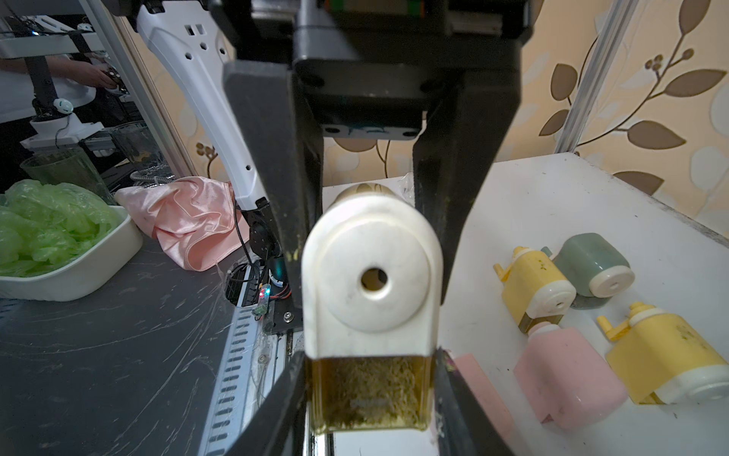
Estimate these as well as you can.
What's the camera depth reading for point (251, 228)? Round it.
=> 33 centimeters
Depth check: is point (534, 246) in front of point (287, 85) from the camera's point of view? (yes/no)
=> no
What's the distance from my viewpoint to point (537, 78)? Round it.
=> 63 centimeters
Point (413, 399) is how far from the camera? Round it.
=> 9 centimeters
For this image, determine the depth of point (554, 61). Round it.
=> 61 centimeters
